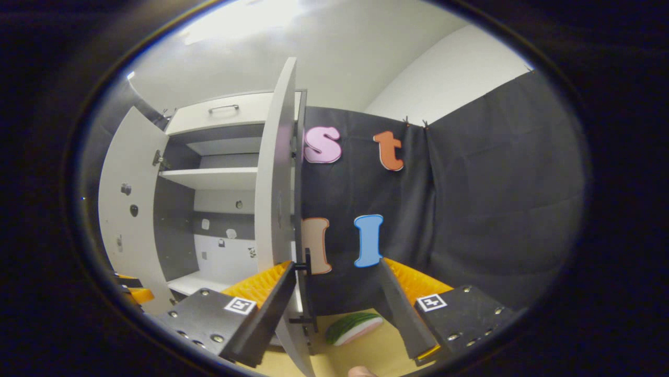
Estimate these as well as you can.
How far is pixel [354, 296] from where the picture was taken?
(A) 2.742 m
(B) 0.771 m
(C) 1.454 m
B

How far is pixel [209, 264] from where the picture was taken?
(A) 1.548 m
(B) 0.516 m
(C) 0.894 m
B

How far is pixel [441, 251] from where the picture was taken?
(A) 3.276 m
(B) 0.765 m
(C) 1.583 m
B

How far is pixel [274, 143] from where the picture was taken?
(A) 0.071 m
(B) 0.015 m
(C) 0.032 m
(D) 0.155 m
D

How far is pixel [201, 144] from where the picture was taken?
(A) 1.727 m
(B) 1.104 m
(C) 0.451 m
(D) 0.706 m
C

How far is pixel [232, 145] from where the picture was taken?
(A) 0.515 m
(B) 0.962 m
A

